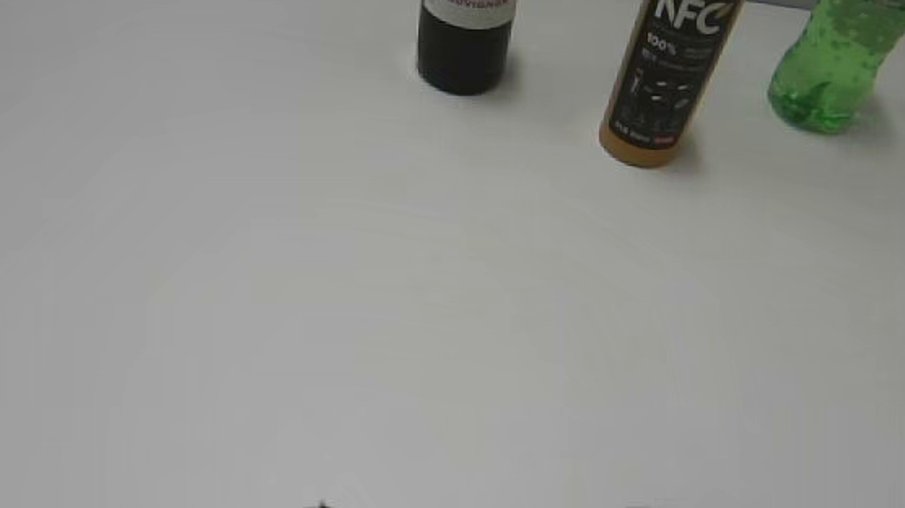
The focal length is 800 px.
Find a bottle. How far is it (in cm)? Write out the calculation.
Position in the image: (681, 31)
Edges: (627, 52), (705, 85)
Apparent size = √((705 - 627)² + (85 - 52)²) = 85 px
Actual size ≈ 4.9 cm
Depth = focal length × actual size / apparent size = 800 × 4.9 / 85 = 46.1 cm
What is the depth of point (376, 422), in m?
0.385
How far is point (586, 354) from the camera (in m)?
0.420
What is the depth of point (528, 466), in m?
0.377
